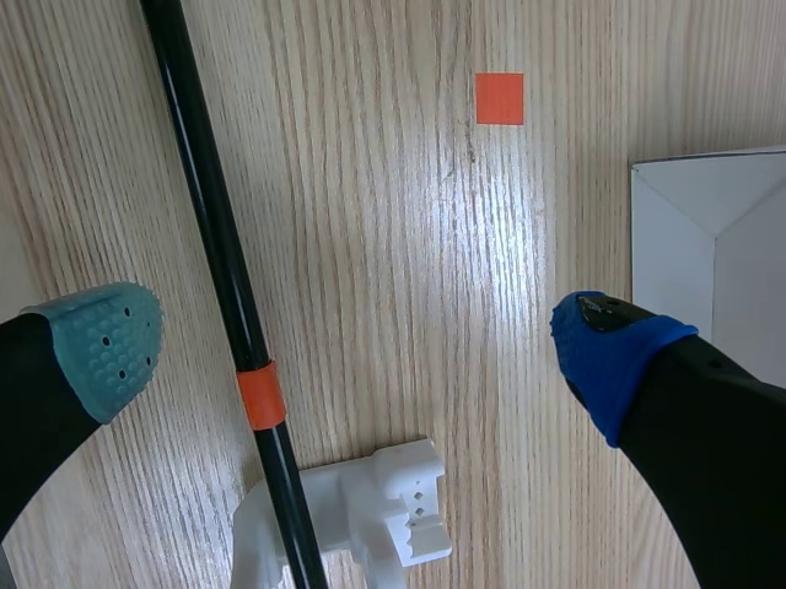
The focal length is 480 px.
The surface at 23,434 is 4.0 inches above the table.
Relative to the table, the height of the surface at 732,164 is 1.9 inches.
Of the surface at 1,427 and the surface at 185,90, the surface at 185,90 is lower.
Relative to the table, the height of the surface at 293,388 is 0.0 inches.
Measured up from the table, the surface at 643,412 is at 4.7 inches.
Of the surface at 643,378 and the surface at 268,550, the surface at 643,378 is higher.
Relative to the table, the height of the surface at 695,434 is 5.1 inches.
